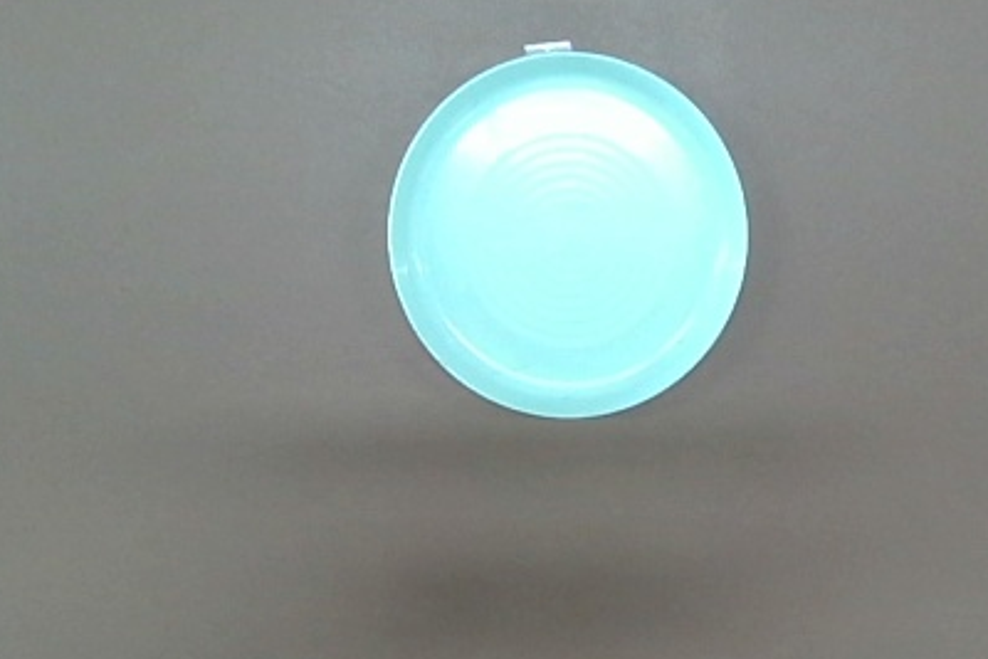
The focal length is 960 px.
| the plate near column 566, row 211 real width | 18.6 centimetres |
